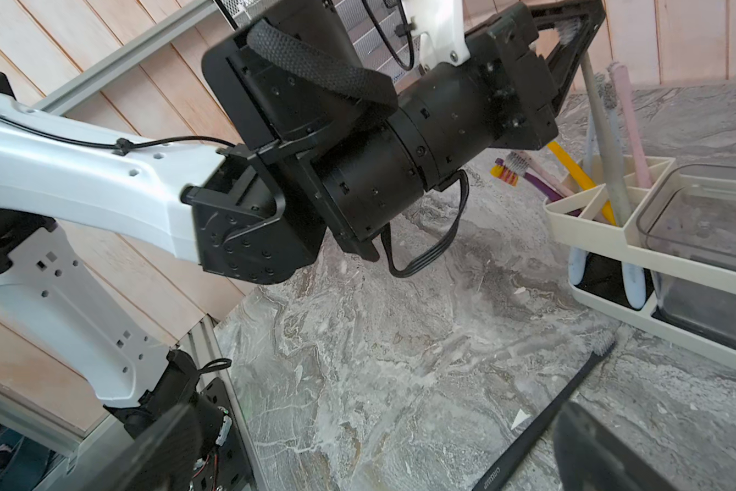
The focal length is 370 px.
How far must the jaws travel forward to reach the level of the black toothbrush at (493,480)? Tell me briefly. About 4.6 inches, forward only.
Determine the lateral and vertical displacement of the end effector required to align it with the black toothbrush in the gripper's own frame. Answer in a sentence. 3.7 inches to the right and 8.9 inches down should do it.
